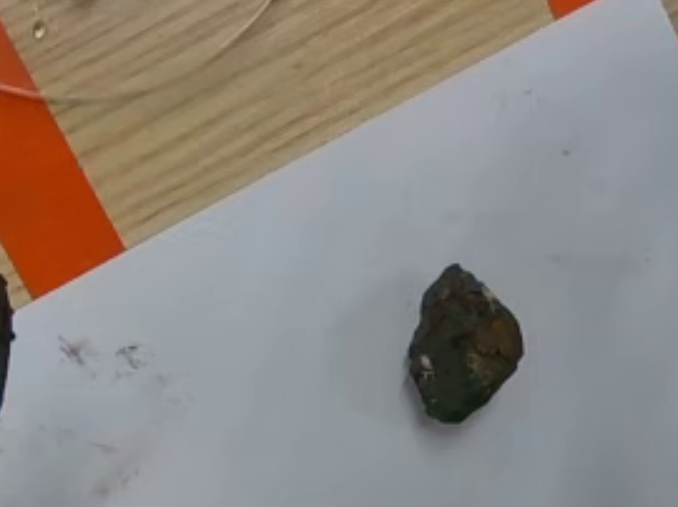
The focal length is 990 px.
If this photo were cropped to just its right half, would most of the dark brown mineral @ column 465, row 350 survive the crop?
Yes

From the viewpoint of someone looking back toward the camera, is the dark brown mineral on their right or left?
Left

